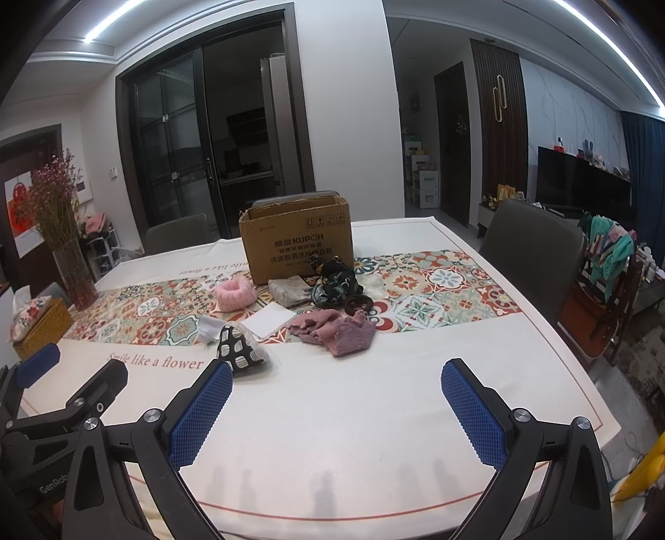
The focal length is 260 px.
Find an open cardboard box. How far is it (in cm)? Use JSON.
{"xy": [297, 245], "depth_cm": 52.9}
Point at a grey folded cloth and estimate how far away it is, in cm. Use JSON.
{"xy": [289, 291], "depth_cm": 49.1}
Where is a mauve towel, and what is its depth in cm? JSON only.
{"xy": [337, 330], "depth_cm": 36.6}
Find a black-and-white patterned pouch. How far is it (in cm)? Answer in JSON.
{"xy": [241, 347], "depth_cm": 33.2}
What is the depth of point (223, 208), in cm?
174.1
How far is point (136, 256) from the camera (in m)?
1.652
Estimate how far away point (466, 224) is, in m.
2.845
